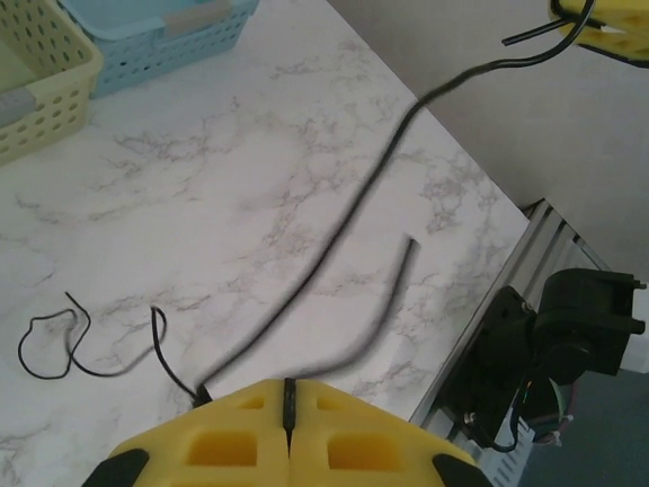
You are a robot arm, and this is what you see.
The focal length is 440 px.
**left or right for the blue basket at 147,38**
left

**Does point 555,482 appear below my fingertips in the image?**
yes

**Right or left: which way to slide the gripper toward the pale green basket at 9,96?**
left

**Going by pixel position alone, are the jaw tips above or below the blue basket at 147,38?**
below

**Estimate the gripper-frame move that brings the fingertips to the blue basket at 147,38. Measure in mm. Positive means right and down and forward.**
-125, -63, 343

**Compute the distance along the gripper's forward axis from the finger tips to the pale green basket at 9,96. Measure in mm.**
224

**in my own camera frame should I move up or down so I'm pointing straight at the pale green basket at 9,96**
up

